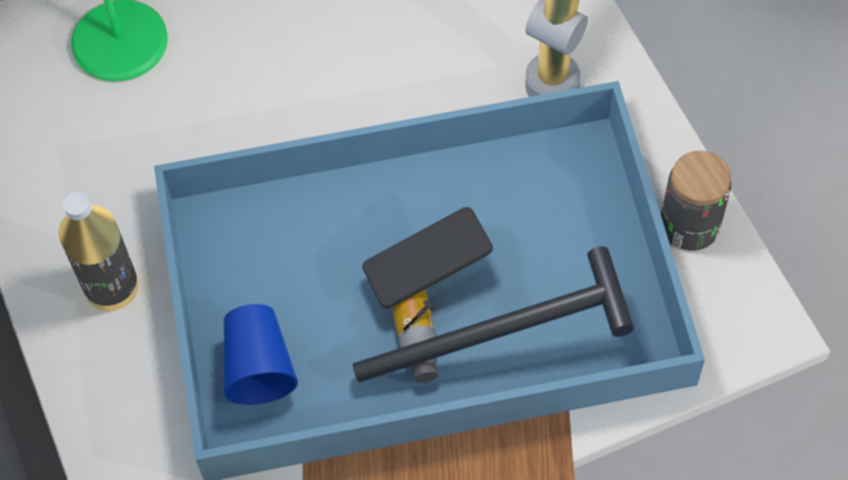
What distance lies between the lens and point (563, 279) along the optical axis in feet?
6.77

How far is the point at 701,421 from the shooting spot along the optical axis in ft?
9.72

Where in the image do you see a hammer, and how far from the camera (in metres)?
[514,322], 1.945 metres

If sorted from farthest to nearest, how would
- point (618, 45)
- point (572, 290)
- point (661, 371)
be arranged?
point (618, 45) > point (572, 290) > point (661, 371)

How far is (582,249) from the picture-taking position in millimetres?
2082

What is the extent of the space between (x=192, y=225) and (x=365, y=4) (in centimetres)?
40.8

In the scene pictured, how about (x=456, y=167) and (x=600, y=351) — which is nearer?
(x=600, y=351)

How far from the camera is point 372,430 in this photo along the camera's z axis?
191.3cm

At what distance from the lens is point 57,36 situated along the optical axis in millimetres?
2264

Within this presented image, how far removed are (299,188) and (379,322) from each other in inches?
8.67

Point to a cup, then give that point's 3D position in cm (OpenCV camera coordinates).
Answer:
(256, 357), at (-19.5, 13.7, 192.9)

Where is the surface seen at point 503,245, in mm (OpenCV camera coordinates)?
(100, 7, 2088)

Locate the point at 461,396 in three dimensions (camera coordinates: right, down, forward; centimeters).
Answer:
(4.5, 18.8, 199.1)

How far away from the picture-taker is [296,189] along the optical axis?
2135 millimetres

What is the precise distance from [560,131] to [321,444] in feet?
1.78

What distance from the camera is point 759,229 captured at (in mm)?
3145

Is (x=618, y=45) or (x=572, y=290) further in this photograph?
(x=618, y=45)

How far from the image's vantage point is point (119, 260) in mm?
1981

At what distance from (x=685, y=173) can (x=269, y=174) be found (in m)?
0.53
